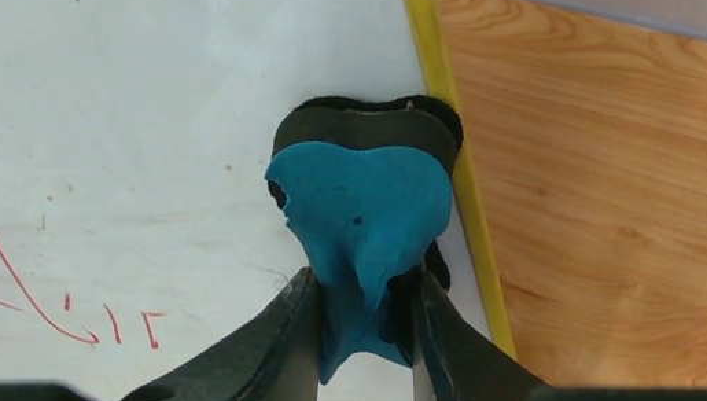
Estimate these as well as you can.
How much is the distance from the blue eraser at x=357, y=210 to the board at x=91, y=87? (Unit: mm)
The blue eraser at x=357, y=210 and the board at x=91, y=87 are 67 mm apart.

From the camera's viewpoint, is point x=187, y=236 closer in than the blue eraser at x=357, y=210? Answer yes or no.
no

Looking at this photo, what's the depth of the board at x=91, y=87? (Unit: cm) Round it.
The distance from the camera to the board at x=91, y=87 is 14 cm.

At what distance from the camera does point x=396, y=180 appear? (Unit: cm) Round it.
Point x=396, y=180 sits 11 cm from the camera.

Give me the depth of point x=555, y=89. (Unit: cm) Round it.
Point x=555, y=89 has a depth from the camera of 29 cm.

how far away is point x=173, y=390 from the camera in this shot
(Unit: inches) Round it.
The estimated depth of point x=173, y=390 from the camera is 3 in.

